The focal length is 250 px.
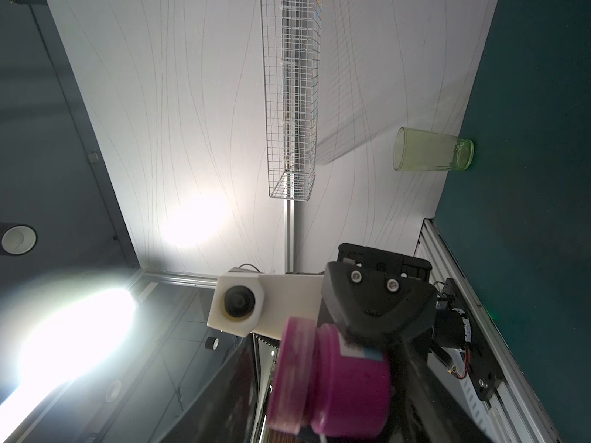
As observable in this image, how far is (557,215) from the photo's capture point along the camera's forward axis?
0.269 meters

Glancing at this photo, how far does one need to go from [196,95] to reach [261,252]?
48.6 centimetres

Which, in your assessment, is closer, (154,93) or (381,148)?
(381,148)

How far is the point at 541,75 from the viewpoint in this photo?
30.3 cm

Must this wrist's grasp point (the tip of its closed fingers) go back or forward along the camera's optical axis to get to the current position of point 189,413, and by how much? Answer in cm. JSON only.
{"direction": "back", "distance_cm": 2.4}

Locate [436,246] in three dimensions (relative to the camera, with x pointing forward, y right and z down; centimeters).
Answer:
(60.2, 35.9, 5.9)

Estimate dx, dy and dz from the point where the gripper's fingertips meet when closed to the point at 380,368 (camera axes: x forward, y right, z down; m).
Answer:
(-0.016, 0.018, -0.004)

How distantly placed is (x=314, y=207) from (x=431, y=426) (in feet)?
2.318

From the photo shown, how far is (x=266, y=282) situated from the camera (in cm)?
16.5

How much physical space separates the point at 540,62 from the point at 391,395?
0.458 meters

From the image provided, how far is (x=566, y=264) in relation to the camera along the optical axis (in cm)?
25.5

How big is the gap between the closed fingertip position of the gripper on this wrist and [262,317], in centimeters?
7.1

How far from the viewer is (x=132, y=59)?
26.51 inches

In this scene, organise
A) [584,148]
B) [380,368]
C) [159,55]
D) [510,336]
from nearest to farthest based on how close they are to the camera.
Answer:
[380,368], [584,148], [510,336], [159,55]

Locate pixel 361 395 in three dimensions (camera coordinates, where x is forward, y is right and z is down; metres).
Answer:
(0.076, 0.021, 0.050)

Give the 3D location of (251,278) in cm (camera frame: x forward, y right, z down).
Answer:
(15.6, -2.6, 3.2)

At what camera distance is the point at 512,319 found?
340mm

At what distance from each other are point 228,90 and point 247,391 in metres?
0.687

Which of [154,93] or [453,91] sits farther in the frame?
[154,93]

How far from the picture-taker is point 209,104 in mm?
684

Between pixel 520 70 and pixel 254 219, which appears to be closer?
pixel 520 70

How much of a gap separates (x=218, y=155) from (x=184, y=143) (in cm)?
10.8

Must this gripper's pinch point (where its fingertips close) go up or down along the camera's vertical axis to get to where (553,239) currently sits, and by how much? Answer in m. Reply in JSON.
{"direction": "up", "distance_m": 0.029}

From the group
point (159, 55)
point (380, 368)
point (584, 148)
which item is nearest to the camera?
point (380, 368)

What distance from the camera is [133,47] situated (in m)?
0.656

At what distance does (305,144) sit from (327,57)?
0.194m

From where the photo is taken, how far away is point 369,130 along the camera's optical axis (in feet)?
2.023
